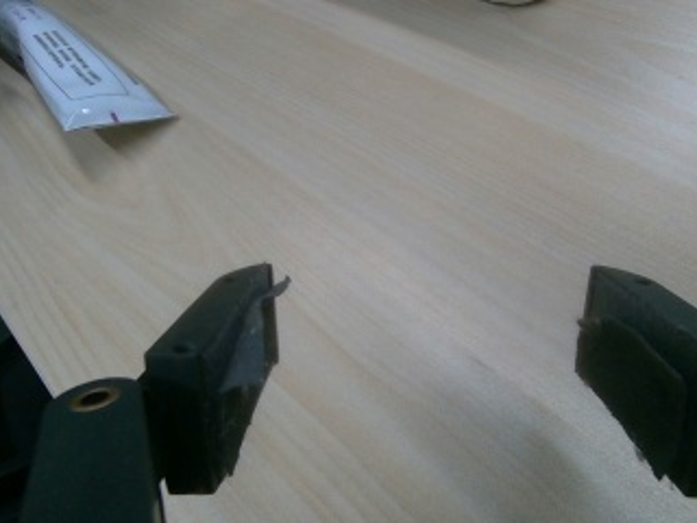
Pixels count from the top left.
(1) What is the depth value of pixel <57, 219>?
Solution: 20.7 cm.
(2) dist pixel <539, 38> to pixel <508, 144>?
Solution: 6.6 cm.
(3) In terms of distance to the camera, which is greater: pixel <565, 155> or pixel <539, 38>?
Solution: Pixel <539, 38>.
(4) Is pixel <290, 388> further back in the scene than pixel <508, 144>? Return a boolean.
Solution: False
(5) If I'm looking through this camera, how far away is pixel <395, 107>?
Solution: 19.9 cm.
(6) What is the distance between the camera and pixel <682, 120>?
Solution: 16.3 cm.
